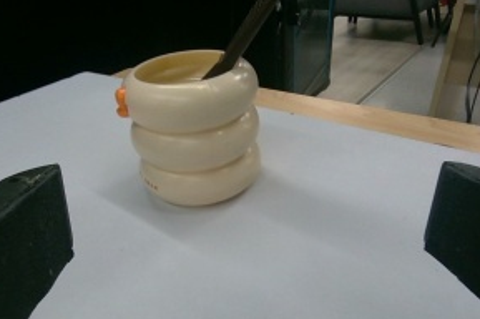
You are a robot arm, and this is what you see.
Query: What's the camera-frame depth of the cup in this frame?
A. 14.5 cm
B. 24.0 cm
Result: B.
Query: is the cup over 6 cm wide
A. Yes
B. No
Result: A.
